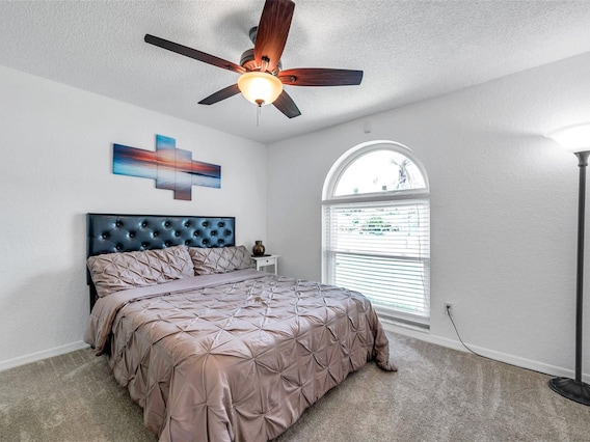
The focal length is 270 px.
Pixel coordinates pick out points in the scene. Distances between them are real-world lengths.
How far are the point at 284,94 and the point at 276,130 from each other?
1.64 meters

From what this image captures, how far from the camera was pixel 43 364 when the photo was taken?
2.23 metres

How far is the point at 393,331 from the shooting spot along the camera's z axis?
113 inches

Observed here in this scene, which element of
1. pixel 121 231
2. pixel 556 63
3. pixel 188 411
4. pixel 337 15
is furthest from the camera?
pixel 121 231

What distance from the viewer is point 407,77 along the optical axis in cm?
225

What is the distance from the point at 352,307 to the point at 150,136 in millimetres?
2701

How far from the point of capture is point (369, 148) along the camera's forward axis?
3.21 metres

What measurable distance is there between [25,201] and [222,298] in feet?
6.05

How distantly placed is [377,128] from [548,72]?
4.58 ft

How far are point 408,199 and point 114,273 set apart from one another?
2.85 meters

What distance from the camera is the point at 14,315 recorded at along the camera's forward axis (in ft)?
7.27

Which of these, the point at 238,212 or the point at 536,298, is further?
the point at 238,212

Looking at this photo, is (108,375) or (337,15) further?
(108,375)

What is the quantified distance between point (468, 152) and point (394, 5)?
147cm

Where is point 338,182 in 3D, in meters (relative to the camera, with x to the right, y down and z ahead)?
(0.56, -0.50, 3.51)

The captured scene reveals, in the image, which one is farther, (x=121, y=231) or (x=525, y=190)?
(x=121, y=231)

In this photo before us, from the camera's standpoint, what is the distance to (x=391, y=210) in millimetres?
3008

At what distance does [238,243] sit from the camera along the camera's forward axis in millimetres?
3821

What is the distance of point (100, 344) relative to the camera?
1.97 meters

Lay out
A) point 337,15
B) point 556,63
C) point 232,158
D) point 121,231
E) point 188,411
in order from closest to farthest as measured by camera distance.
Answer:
1. point 188,411
2. point 337,15
3. point 556,63
4. point 121,231
5. point 232,158

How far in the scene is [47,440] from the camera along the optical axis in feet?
4.80

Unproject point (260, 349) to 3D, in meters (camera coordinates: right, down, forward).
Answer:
(-0.17, 0.64, 1.35)

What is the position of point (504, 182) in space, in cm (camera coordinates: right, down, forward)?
(175, -33, 225)
